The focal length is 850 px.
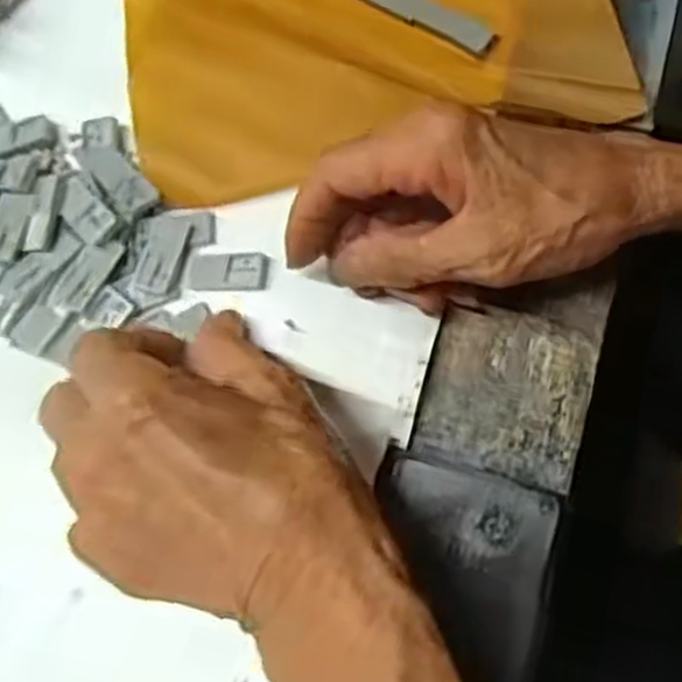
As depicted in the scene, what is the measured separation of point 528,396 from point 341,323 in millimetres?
71

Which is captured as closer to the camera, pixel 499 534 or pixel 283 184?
pixel 499 534

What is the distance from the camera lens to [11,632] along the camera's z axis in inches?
12.31

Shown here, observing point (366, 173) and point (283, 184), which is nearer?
point (366, 173)

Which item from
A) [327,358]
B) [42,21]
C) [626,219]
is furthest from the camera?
[42,21]

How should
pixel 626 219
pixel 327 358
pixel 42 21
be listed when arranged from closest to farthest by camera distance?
pixel 626 219 → pixel 327 358 → pixel 42 21

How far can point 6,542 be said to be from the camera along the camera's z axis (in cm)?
32.1

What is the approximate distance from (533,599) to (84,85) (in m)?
0.262

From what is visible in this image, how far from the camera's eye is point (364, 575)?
228 millimetres

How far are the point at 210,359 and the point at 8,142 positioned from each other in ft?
0.459

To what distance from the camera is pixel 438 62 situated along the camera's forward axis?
33.0 centimetres

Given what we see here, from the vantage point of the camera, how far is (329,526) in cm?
23.2

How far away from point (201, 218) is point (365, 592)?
0.535 ft

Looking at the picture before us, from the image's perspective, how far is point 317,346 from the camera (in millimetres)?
309

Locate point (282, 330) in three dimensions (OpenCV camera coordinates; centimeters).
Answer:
(-1.9, -0.5, 31.3)

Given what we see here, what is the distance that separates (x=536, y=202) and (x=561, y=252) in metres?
0.019

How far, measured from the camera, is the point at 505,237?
25.5cm

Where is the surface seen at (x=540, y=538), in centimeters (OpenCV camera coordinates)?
(6.4, 6.1, 27.3)

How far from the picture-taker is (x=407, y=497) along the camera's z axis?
283 mm

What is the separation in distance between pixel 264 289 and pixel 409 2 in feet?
0.441

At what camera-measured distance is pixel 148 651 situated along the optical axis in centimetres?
30.5

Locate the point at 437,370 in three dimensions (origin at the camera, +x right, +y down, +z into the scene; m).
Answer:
(0.036, 0.009, 0.305)
